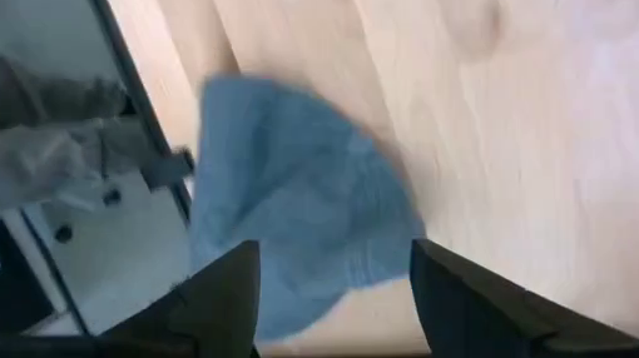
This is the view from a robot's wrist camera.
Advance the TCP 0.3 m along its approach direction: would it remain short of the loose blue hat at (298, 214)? Nope
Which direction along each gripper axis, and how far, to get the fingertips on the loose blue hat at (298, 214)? 0.008 m left, 0.054 m down and 0.144 m forward
